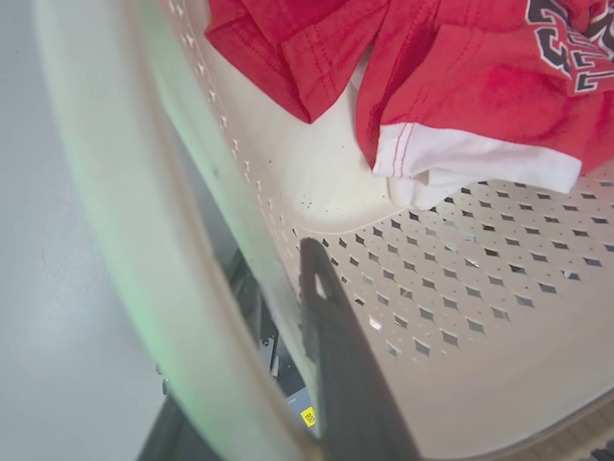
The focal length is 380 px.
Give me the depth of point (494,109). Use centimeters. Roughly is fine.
23
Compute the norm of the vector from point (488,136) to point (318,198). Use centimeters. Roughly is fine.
11
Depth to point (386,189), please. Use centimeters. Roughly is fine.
26
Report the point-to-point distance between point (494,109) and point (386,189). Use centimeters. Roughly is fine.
8
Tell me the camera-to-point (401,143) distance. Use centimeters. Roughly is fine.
24
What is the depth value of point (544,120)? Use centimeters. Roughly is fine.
23
